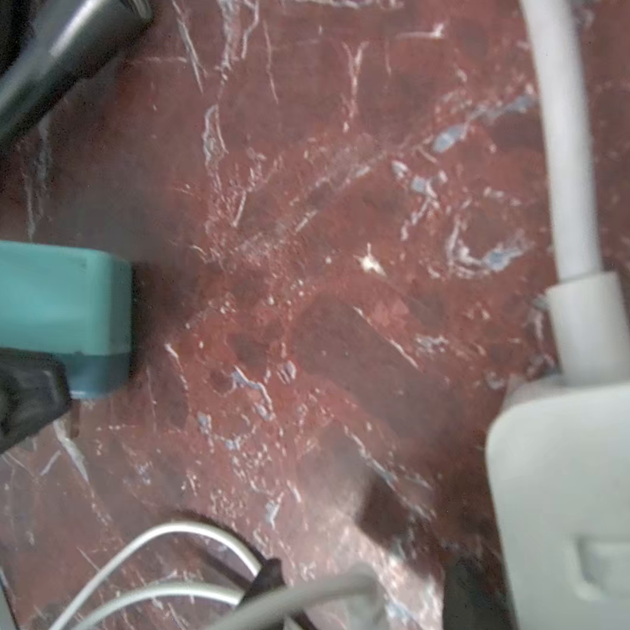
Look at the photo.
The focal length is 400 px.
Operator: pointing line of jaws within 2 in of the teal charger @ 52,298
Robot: no
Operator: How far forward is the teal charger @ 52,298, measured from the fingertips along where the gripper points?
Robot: 5.9 cm
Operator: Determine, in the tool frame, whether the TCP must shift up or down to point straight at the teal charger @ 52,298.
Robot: up
